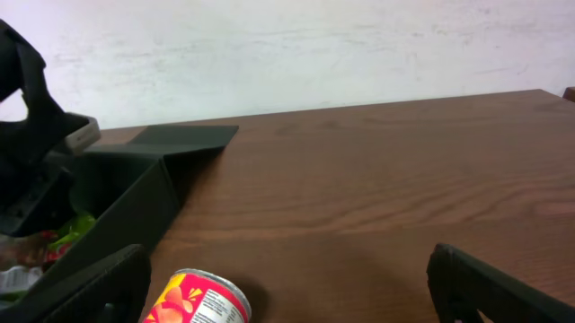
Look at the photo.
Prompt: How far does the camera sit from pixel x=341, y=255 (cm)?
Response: 29.3 cm.

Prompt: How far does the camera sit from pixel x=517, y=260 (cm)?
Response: 27.0 cm.

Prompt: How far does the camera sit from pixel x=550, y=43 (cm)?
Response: 56.9 cm.

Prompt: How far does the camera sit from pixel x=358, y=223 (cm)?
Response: 32.6 cm.

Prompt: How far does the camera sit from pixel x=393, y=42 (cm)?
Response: 55.9 cm.

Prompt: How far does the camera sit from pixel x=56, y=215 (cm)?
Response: 27.1 cm.

